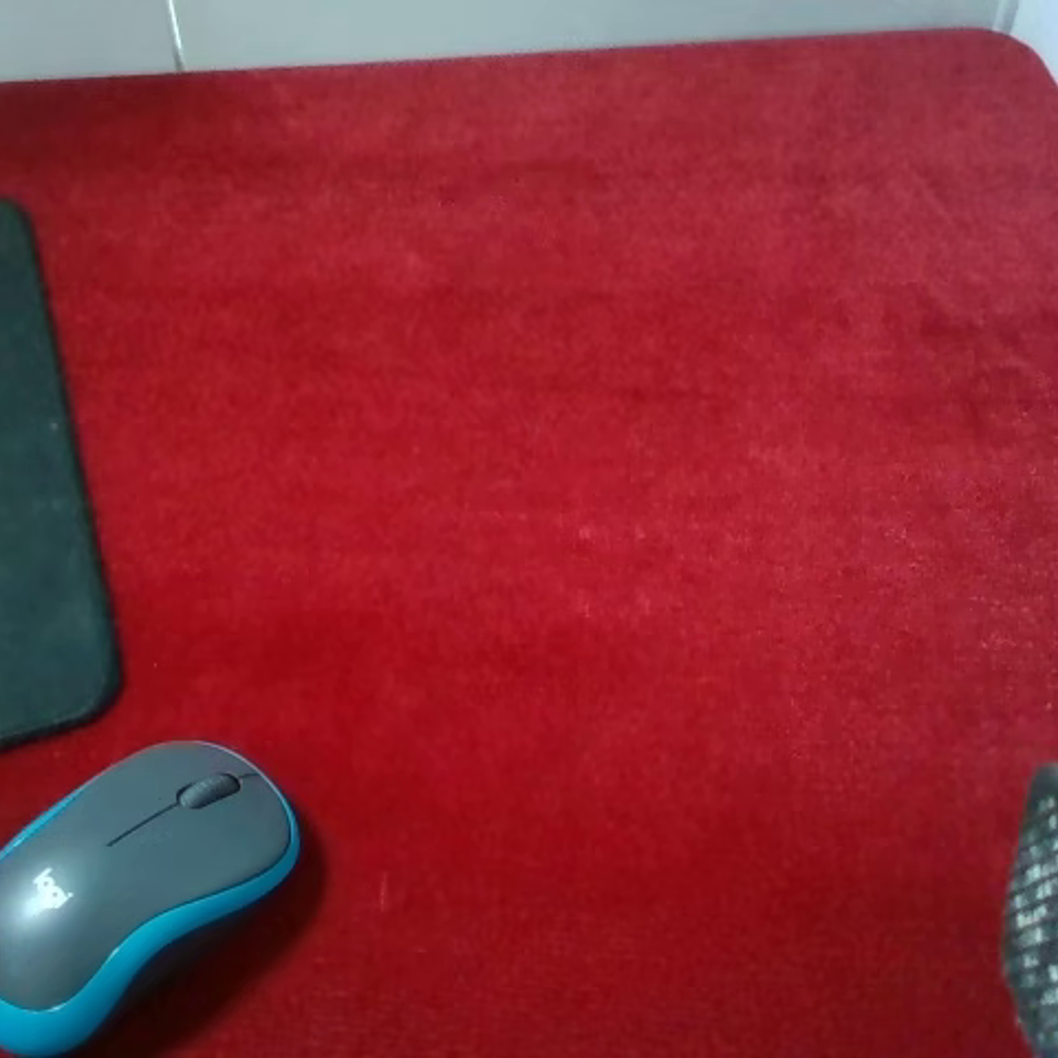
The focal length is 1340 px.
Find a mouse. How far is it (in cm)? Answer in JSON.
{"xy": [177, 838], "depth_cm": 35.7}
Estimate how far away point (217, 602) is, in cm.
44.4
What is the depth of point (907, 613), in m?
0.435
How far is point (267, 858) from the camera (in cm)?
36.4
